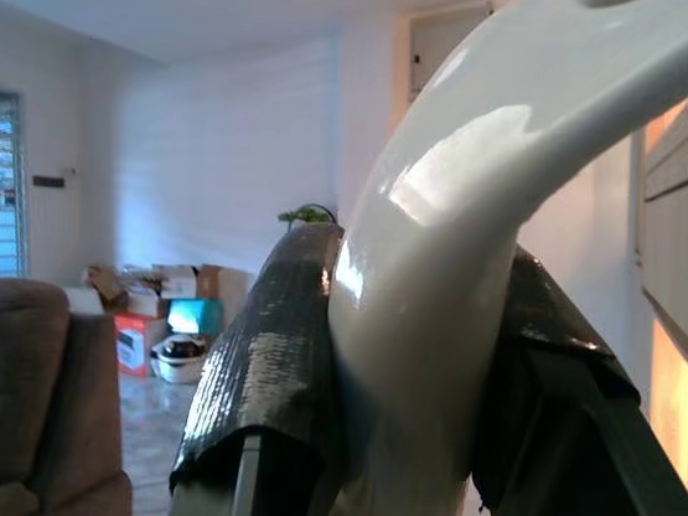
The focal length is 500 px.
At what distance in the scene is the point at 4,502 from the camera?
34.89 inches

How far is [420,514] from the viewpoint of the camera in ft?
0.23

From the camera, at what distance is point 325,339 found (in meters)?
0.06

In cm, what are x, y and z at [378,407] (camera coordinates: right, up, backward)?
(0.4, -1.8, -6.1)

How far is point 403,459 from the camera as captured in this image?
0.07 meters

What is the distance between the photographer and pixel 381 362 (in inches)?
2.30

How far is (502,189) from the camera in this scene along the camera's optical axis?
64 mm

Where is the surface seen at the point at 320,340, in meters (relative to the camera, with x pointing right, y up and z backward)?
(-0.003, -0.010, -0.063)

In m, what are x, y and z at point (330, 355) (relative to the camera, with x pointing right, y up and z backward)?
(-0.002, -0.012, -0.063)

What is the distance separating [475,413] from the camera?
0.07 meters

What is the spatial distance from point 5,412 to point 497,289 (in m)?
1.09

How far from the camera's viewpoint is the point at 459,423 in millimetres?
65

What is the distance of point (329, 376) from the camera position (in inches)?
2.38

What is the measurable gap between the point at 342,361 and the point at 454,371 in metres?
0.01

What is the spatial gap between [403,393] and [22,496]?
1.12 m
